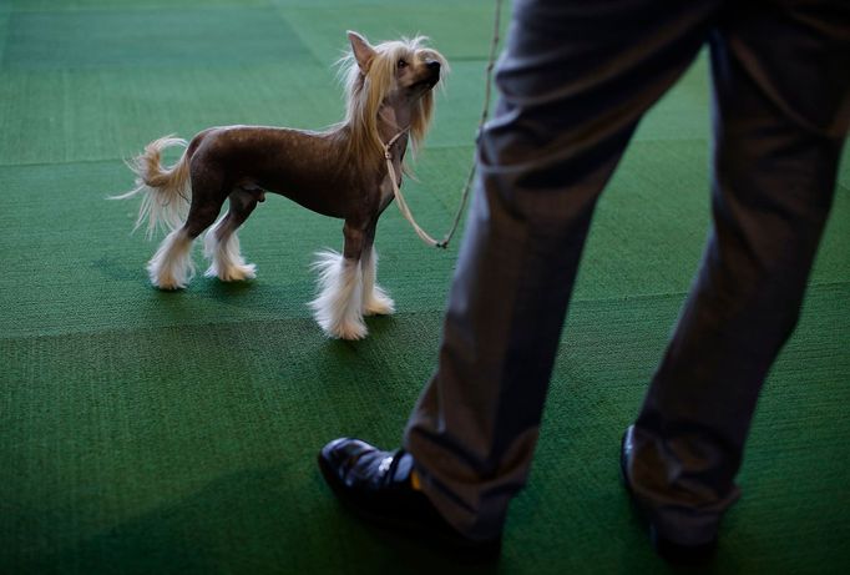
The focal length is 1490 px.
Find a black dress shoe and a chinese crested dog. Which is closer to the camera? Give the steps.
Black dress shoe: pixel (393, 495), depth ~ 179.1 cm
Chinese crested dog: pixel (300, 178), depth ~ 220.6 cm
Comparison: 179.1 < 220.6
Closer to the camera: black dress shoe
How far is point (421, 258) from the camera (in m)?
2.54
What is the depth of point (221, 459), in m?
1.94
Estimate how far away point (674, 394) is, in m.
1.73
